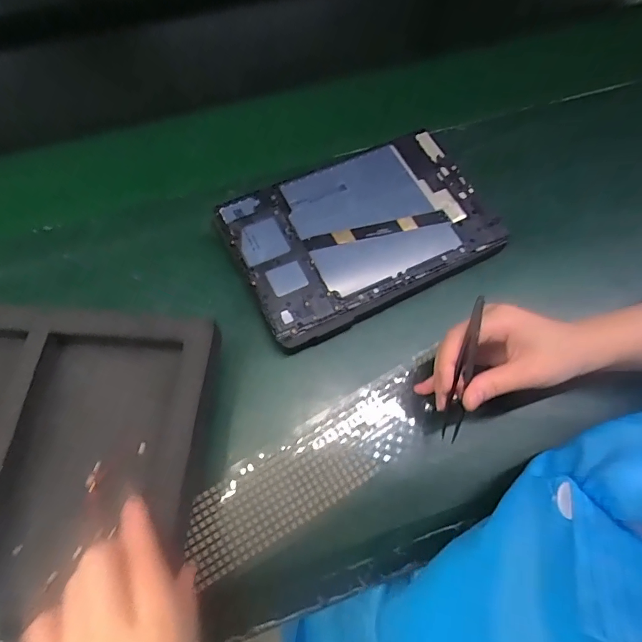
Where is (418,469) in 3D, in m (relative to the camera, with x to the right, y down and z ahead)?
(0.078, 0.119, 0.337)

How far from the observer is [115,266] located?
392mm

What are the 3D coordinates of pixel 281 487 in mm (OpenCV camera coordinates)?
(-31, 129, 324)

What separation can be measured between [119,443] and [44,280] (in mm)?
208

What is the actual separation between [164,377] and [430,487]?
0.726 feet

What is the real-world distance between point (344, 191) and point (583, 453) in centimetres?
29.0

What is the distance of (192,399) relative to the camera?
0.283 metres

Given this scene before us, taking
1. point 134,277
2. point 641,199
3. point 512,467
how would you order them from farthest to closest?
point 641,199, point 134,277, point 512,467

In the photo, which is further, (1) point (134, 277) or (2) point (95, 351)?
(1) point (134, 277)

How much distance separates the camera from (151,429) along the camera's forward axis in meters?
0.279

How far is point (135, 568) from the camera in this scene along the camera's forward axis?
0.694ft

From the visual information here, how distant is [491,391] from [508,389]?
0.044ft

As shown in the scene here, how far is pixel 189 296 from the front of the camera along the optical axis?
0.386 meters

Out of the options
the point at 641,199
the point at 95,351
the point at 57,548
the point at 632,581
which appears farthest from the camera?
the point at 641,199

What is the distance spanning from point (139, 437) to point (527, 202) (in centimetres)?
52.4

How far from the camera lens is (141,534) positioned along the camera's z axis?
22.8 centimetres

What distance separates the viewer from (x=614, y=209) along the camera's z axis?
0.558 m

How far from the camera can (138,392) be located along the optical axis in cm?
29.1

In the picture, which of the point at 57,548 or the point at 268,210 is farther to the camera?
the point at 268,210

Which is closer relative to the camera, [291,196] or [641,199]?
[291,196]

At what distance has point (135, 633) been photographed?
187mm

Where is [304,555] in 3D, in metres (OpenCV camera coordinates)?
(-0.013, 0.174, 0.309)

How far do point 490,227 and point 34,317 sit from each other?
394 mm
